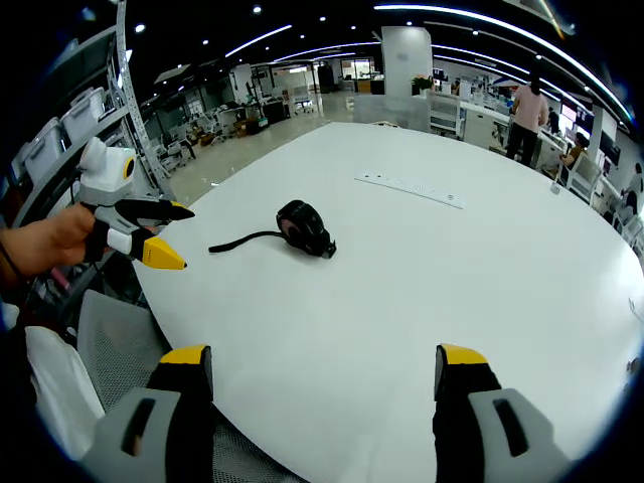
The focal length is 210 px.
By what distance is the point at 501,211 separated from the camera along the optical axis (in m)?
0.40

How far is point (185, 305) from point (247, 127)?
484.5 cm

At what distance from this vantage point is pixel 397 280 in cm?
31.5

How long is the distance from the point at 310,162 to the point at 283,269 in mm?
437

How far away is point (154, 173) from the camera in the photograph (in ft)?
2.42

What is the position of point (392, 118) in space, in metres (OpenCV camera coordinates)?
(0.363, -0.705, 0.958)

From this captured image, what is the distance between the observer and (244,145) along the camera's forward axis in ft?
11.67

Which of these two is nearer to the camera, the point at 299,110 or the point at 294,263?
the point at 294,263

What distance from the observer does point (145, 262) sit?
0.16 metres

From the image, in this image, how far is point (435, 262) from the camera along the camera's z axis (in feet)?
1.08

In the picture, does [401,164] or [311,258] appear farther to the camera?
[401,164]

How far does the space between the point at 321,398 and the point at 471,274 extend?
30.0 cm

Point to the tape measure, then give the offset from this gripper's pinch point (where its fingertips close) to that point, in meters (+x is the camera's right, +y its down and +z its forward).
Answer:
(304, 227), offset (-0.038, -0.094, 0.207)

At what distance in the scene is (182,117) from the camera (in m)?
3.86

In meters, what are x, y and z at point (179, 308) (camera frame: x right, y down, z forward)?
(-0.273, 0.112, 0.319)

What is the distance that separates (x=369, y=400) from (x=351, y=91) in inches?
263.97

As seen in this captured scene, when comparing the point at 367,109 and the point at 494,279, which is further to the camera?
the point at 367,109

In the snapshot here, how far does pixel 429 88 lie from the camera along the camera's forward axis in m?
2.55
